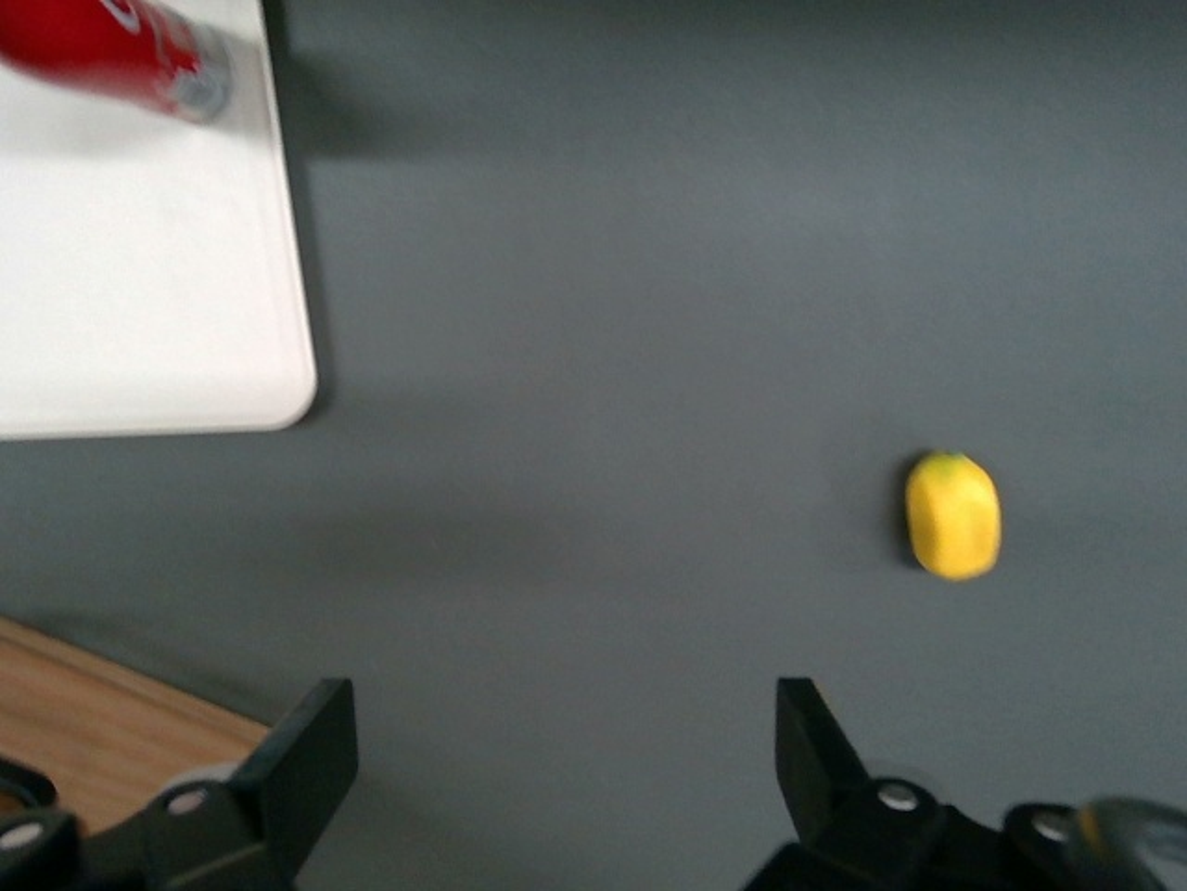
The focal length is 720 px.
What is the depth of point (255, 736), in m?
0.488
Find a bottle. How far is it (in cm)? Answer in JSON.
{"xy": [134, 51], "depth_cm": 30.4}
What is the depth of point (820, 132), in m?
0.399
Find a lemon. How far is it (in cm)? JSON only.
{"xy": [954, 509], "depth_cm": 42.0}
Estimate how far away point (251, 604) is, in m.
0.474
